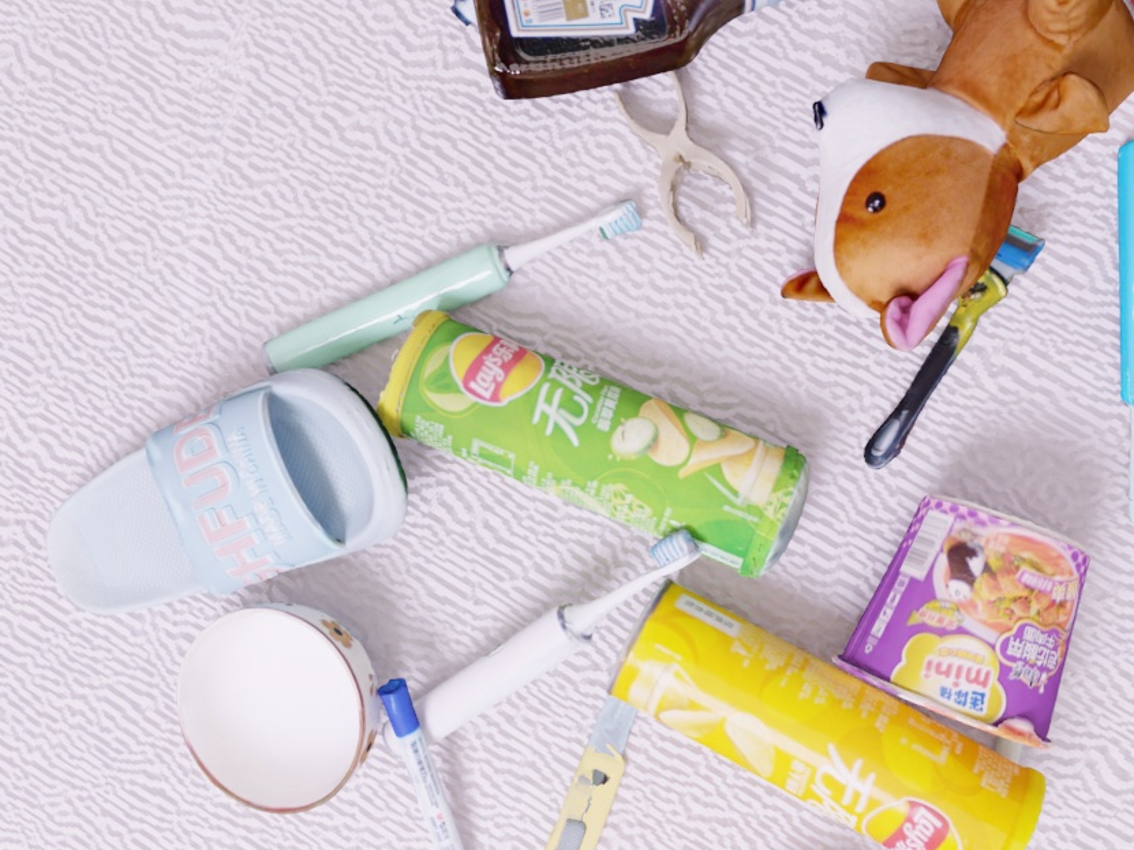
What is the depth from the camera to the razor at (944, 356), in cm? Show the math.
Edges: (1029, 232), (867, 464)
True size across the line of sight: about 14.6 cm
Size in pixels = sqrt((1029 - 867)^2 + (464 - 232)^2) = 283 px
Focal length: about 1250 px
Distance from the camera = focal length * true size / size in pixels = 1250 * 14.6 / 283 = 64.5 cm
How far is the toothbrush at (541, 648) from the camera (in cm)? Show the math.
Edges: (420, 724), (696, 545)
True size across the line of sight: about 17.4 cm
Size in pixels = sqrt((696 - 420)^2 + (724 - 545)^2) = 329 px
Distance from the camera = focal length * true size / size in pixels = 1250 * 17.4 / 329 = 66.1 cm
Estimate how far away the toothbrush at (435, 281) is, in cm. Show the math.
Edges: (267, 363), (636, 205)
True size across the line of sight: about 21.8 cm
Size in pixels = sqrt((636 - 267)^2 + (363 - 205)^2) = 401 px
Distance from the camera = focal length * true size / size in pixels = 1250 * 21.8 / 401 = 68.0 cm
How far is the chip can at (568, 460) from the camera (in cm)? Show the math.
Edges: (393, 362), (799, 523)
True size across the line of sight: about 22.7 cm
Size in pixels = sqrt((799 - 393)^2 + (523 - 362)^2) = 437 px
Distance from the camera = focal length * true size / size in pixels = 1250 * 22.7 / 437 = 64.9 cm
